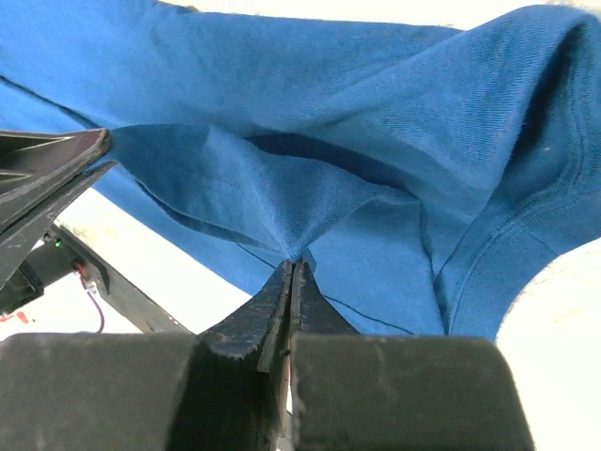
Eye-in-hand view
Looking at the surface at [105, 221] and the surface at [445, 205], the one further back is the surface at [105, 221].
Seen from the camera, the surface at [104, 204] lies further off than the surface at [248, 336] by about 361 millimeters.
Between the surface at [223, 152] and the surface at [508, 185], the one that lies farther from the camera is the surface at [223, 152].
